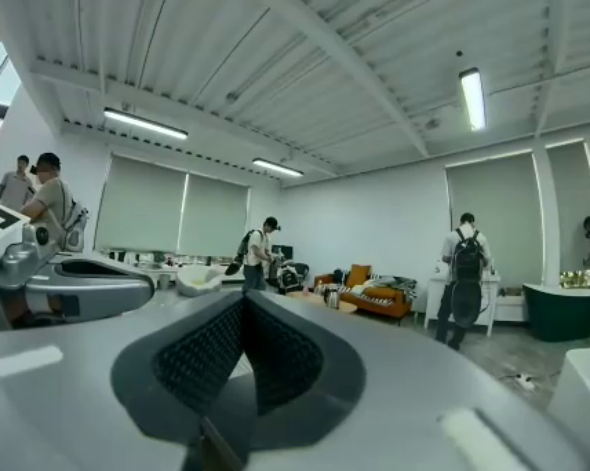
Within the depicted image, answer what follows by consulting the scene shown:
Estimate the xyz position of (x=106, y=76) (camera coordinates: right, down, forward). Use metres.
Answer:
(-2.156, -1.807, 1.317)

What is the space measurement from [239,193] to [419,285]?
4.466 metres

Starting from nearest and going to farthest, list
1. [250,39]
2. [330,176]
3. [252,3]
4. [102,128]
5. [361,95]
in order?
[252,3], [250,39], [361,95], [102,128], [330,176]

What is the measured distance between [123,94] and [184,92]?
2.593 ft

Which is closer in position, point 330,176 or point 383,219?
point 383,219

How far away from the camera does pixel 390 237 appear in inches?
159.09

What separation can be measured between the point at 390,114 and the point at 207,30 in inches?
86.07

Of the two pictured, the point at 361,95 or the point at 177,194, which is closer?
the point at 361,95

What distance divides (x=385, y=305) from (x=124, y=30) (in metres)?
4.810

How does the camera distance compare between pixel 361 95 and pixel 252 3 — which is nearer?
pixel 252 3

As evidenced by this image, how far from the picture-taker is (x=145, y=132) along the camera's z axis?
288.8 cm

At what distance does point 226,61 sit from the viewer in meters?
1.503

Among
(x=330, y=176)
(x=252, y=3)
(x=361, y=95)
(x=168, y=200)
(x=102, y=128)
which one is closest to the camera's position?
(x=252, y=3)

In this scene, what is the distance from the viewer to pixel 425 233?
11.880ft

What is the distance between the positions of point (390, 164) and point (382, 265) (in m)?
1.924

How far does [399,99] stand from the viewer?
2.158 meters

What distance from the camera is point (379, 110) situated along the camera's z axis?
240.6cm

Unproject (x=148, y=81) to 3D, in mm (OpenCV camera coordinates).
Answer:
(-1672, -1769, 1593)

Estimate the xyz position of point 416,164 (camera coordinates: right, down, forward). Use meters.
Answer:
(2.366, -1.226, 3.669)

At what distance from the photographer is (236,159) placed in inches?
170.18

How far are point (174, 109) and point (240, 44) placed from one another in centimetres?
134.3

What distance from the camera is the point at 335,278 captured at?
4.509 m

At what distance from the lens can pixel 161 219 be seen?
12.892 feet
